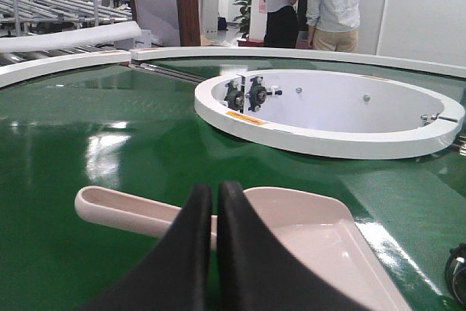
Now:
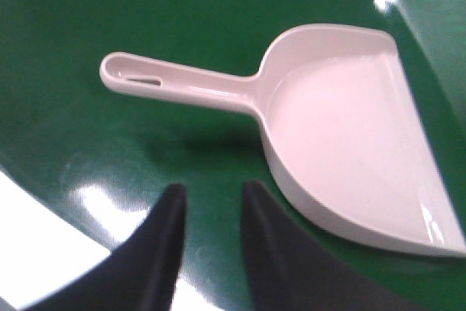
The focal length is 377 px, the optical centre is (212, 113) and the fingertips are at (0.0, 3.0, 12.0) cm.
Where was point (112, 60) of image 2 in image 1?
[88, 191]
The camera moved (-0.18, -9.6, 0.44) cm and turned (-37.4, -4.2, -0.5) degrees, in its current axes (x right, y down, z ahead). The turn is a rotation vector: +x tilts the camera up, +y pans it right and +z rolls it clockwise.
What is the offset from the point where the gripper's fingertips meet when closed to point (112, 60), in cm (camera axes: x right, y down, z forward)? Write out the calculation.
Match in image 1: (88, 191)
Lens distortion: small
With the camera's turn undone = (88, 191) rotated by (37.4, 4.2, 0.5) degrees = (110, -69)
Disparity in y = -69 − 60 = -129 px
Pixels from centre = -69 − 113 = -182 px
Depth = (focal length × move down − pixels from centre × move ahead) / disparity = (377 × (-9.6) − (-182) × 0.44) / (-129) = (-3619.2 − (-80.08)) / (-129) = -3539.12 / (-129) = 27.4 cm
Right of the camera = (x − centre x) × depth / focal length = (112 − 212) × 27.4 / 377 = -7.3 cm
Down from the camera = (y − centre y) × depth / focal length = (60 − 113) × 27.4 / 377 = -3.9 cm
Offset = (right, down, depth) − fingertips = (-7.3, -3.9, 27.4) − (0.0, 3.0, 12.0) = (-7.3, -6.9, 15.4) cm
Between the fingers? no
